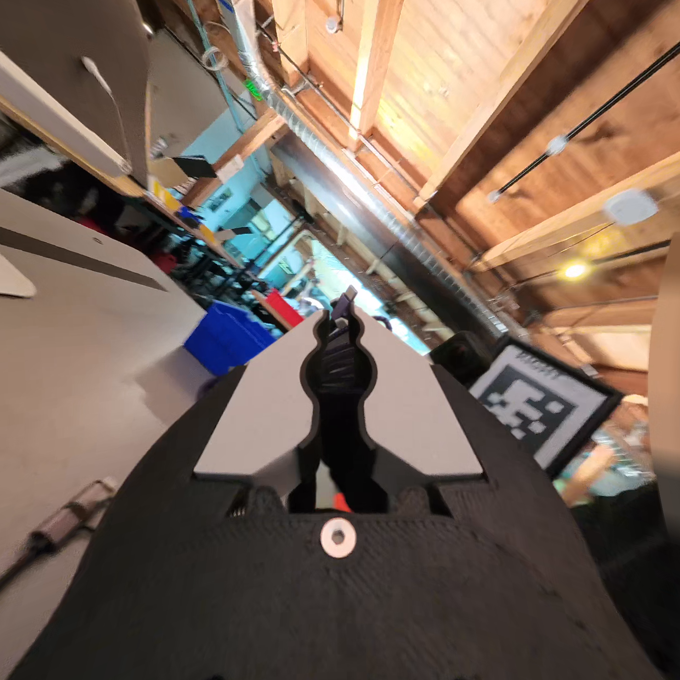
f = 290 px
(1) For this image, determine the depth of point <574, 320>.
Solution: 3.560m
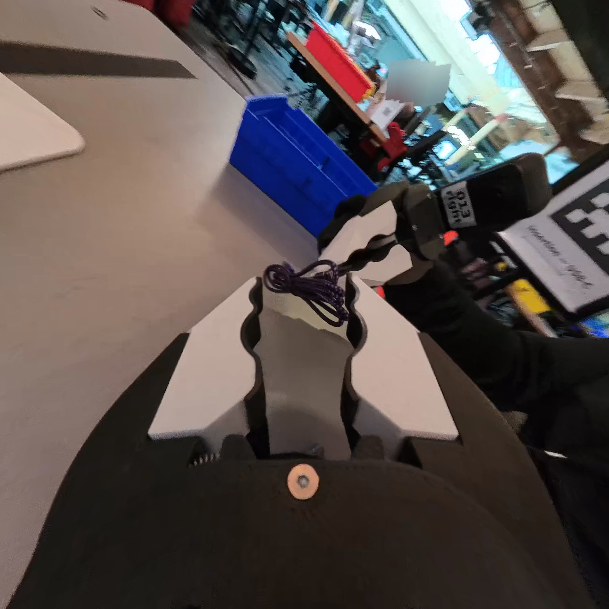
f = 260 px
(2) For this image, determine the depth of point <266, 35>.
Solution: 4.656m
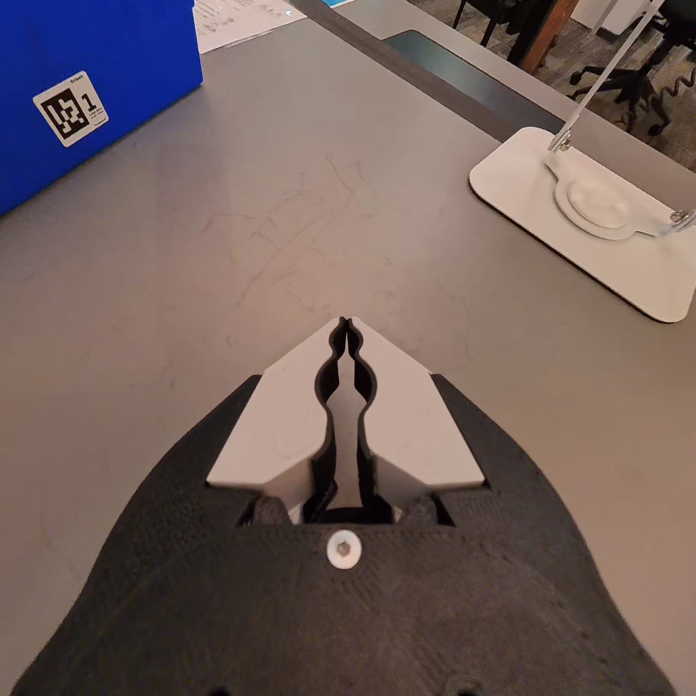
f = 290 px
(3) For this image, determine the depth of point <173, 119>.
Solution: 0.253m
